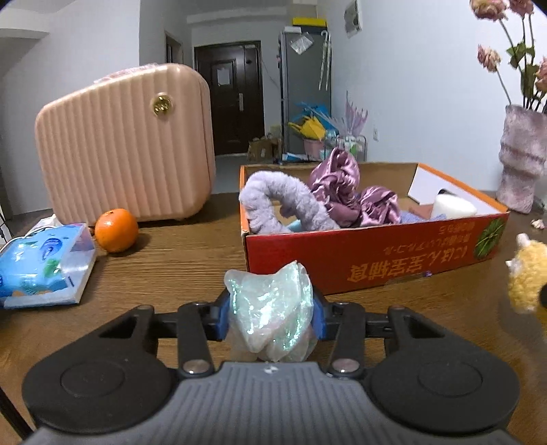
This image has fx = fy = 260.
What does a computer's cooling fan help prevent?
It helps prevent the computer's parts from overheating.

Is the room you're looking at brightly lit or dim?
Brightly lit

Depth estimate for the point at (x=281, y=279), please. (in m) Number only.
0.14

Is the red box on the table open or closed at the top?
Open at the top

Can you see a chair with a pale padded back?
Yes, there is a cream padded chair back on the left.

I want to know how far the point at (x=281, y=279) is from the red box at (x=373, y=260). (in m) Number only.
0.11

How do the point at (x=330, y=85) and the red box at (x=373, y=260) compare, which is closer to the camera?
red box at (x=373, y=260)

The point at (x=310, y=59) is how far from the camera? (in m) Number only.
2.32

